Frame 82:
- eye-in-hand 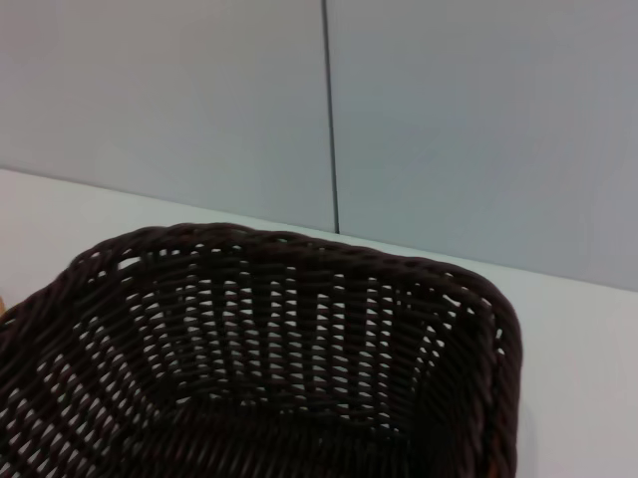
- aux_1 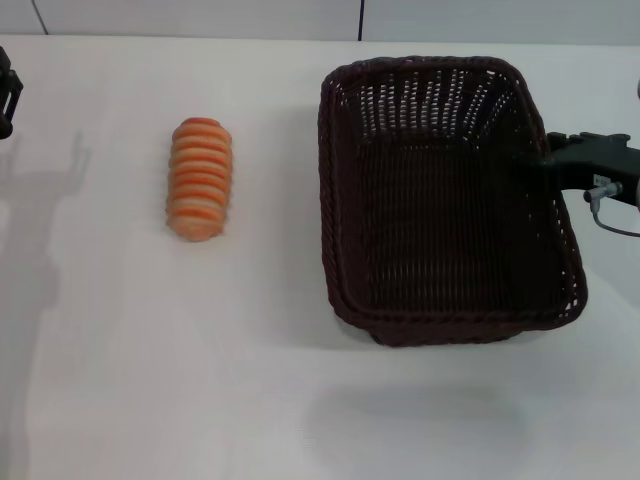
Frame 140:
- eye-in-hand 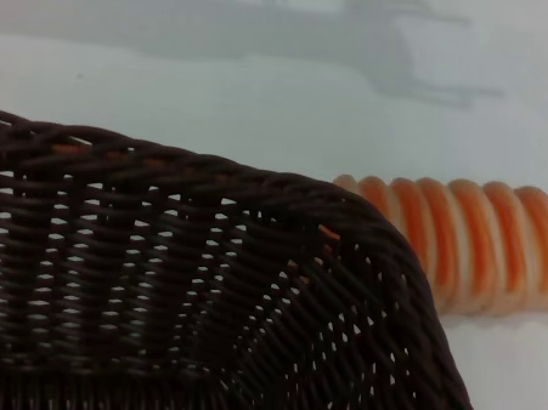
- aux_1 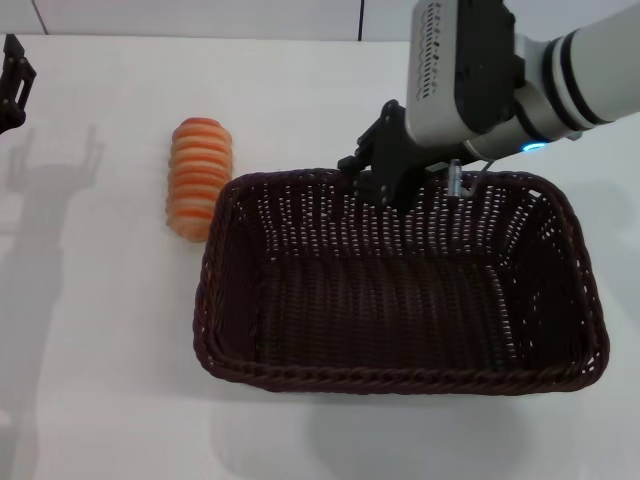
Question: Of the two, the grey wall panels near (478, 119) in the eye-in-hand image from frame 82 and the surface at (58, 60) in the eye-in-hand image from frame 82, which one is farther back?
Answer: The surface at (58, 60) in the eye-in-hand image from frame 82.

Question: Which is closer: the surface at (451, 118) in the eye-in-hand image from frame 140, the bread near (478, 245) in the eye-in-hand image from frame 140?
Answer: The bread near (478, 245) in the eye-in-hand image from frame 140.

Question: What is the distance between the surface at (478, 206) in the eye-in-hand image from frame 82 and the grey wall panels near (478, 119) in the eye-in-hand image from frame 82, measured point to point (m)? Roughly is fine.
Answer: 0.08 meters.

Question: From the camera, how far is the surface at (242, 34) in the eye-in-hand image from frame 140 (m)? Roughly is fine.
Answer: 0.45 meters.

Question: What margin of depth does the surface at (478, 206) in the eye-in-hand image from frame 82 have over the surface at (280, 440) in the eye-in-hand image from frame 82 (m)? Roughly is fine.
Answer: 0.09 meters.

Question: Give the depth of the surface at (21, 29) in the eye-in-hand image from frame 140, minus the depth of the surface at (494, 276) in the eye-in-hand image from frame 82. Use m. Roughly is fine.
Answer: -0.12 meters.

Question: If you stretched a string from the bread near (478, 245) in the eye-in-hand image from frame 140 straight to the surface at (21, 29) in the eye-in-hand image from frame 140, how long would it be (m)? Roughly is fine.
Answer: 0.27 meters.

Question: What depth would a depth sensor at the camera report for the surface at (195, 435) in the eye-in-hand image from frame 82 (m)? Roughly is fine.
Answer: 0.41 meters.

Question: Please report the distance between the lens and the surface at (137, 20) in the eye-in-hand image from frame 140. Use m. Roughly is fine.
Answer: 0.44 meters.

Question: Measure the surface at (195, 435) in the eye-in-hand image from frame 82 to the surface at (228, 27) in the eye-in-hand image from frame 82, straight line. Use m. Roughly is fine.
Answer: 0.30 meters.

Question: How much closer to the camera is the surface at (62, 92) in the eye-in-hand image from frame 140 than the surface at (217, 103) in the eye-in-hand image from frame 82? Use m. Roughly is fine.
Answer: 0.14 meters.

